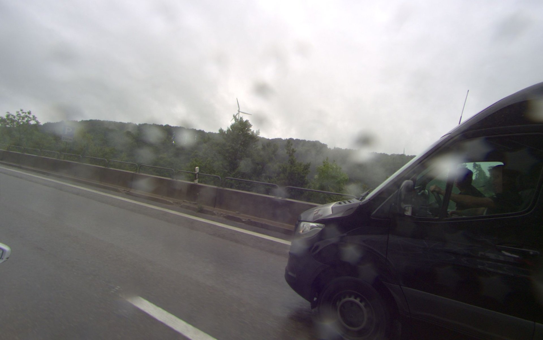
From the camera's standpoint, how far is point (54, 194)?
16.2 metres

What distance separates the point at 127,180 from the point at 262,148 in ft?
38.4

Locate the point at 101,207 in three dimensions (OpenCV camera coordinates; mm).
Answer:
(-4879, 813, 7970)

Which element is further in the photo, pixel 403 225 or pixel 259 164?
pixel 259 164

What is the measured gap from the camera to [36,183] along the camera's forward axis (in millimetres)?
15134

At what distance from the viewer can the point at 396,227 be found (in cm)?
251

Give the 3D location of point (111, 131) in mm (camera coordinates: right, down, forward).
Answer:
(-10245, -2779, 17674)

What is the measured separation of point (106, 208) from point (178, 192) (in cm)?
316

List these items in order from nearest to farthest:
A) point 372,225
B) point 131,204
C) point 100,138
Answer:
point 372,225 → point 131,204 → point 100,138

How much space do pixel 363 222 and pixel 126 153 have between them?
1157 inches

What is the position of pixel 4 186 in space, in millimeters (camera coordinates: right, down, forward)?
(-22414, 721, 23359)

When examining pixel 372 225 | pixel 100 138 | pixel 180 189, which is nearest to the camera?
pixel 372 225

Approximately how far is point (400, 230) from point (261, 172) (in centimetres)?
1698

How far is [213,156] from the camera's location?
71.2 feet

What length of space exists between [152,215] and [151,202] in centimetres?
259

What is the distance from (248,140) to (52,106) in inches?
458

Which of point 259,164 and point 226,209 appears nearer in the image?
point 226,209

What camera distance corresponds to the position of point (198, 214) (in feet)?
29.6

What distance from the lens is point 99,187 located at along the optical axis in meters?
12.5

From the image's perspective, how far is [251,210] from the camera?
9.09 meters

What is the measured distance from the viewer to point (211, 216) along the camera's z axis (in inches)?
351

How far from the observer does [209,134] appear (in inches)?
825

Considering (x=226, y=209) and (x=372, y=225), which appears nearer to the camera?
(x=372, y=225)
